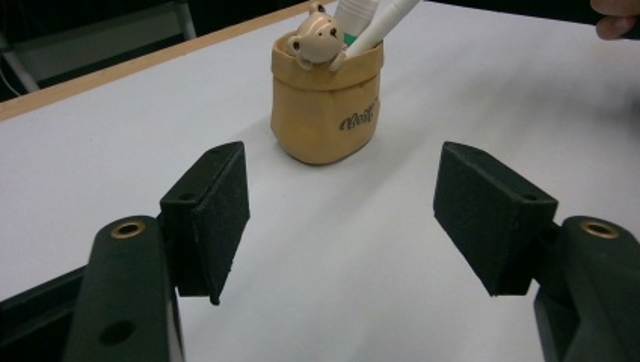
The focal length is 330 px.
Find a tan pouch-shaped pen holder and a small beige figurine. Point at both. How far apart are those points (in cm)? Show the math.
Tan pouch-shaped pen holder: pixel (325, 110), depth ≈ 21.7 cm
Small beige figurine: pixel (314, 46), depth ≈ 18.2 cm
Gap in the image plane ≈ 2.9 cm
Depth gap = 21.7 − 18.2 = 3.5 cm
Total distance = √(gap in the image plane² + depth gap²) = √(2.9² + 3.5²) = 4.5 cm
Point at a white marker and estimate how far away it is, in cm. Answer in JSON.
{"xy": [385, 21], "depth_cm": 20.7}
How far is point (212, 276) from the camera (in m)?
0.077
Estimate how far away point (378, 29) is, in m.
0.209
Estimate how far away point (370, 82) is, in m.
0.224
